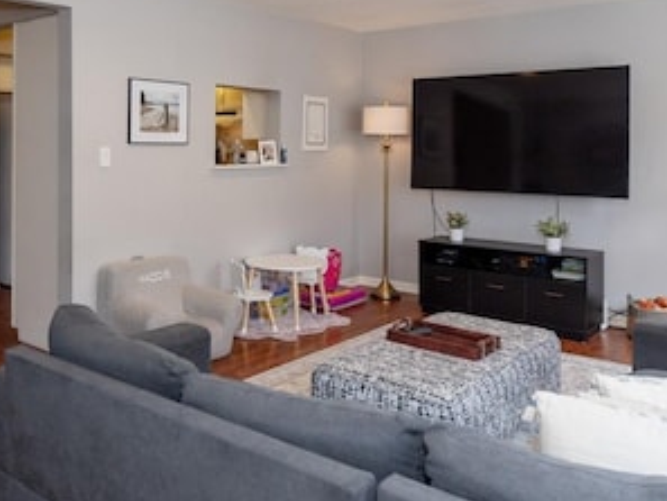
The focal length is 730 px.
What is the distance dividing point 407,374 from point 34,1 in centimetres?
283

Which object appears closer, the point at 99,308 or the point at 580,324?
the point at 99,308

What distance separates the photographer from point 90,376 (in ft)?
6.54

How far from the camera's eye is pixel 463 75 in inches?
235

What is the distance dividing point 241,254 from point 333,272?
0.81 metres

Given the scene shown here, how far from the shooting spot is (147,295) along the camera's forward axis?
4.40m

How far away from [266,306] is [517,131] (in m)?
2.27

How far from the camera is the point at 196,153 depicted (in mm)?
4954

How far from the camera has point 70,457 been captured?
200 centimetres

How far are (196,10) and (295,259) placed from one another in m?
1.91

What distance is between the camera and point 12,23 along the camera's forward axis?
14.6 feet

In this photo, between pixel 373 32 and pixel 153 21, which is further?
pixel 373 32

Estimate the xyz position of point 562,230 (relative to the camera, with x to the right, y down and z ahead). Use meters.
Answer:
(1.59, -0.17, 5.54)

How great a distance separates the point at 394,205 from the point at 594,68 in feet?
6.46

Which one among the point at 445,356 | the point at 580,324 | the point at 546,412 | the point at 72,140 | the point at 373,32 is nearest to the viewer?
the point at 546,412

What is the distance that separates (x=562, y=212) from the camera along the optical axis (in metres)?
5.72

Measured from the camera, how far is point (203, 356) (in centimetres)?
300

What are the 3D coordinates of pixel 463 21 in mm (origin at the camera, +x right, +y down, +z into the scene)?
(1032, -1862, 5927)

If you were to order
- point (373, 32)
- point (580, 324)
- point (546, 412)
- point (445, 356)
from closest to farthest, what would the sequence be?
point (546, 412), point (445, 356), point (580, 324), point (373, 32)

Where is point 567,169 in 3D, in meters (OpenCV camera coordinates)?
(1.62, -0.60, 5.47)

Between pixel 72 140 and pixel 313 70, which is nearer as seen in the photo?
pixel 72 140

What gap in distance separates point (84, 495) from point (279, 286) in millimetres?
3701

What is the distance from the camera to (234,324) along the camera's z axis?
14.5 feet
